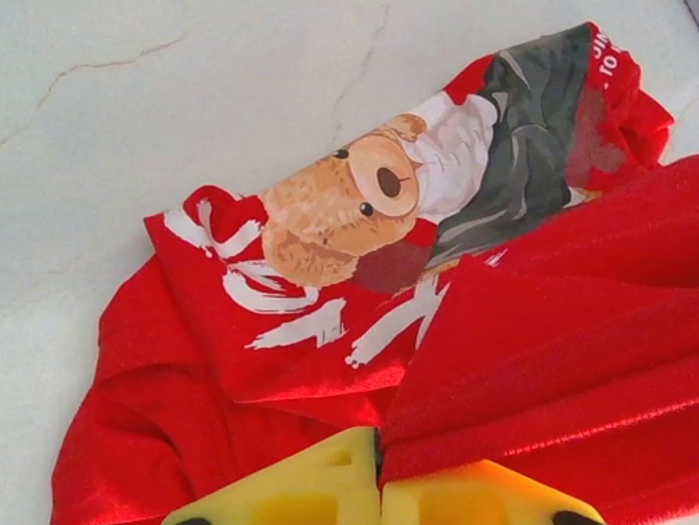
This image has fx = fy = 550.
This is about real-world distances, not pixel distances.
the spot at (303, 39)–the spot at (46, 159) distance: 17.1 centimeters
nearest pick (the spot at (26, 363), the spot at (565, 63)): the spot at (26, 363)
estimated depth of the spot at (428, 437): 8.0 centimeters
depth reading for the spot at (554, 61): 33.0 centimeters
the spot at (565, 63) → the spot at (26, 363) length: 33.9 centimeters
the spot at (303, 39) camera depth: 35.4 centimeters
